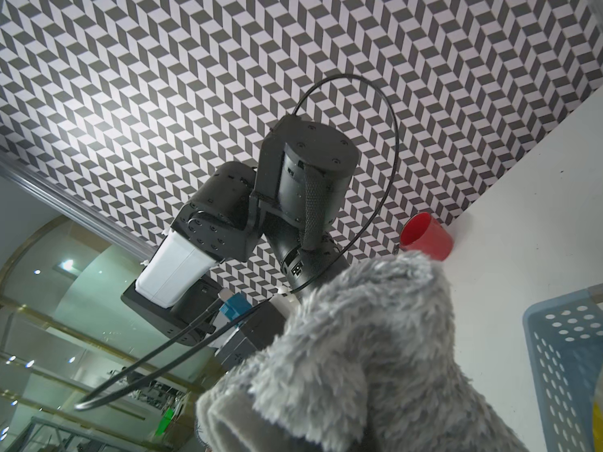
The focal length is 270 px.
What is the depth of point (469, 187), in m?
0.63
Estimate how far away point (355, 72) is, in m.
0.52
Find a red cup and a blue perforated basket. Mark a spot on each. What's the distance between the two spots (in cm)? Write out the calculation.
Red cup: at (426, 235), depth ≈ 55.7 cm
Blue perforated basket: at (554, 345), depth ≈ 32.2 cm
Offset in the image plane ≈ 14.4 cm
Depth offset = 55.7 - 32.2 = 23.5 cm
Total distance = √(offset in the image plane² + depth offset²) = √(14.4² + 23.5²) = 27.6 cm
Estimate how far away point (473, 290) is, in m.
0.47
